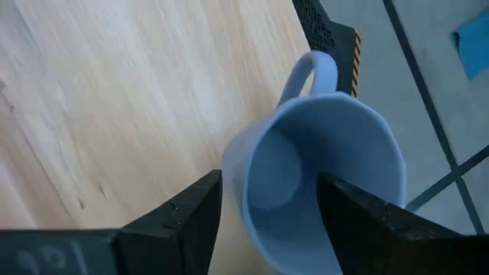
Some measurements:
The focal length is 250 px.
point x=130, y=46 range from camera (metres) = 0.23
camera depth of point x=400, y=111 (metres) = 1.31
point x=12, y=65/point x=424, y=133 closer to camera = point x=12, y=65
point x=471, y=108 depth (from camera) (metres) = 1.44
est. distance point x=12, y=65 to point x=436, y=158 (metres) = 1.73
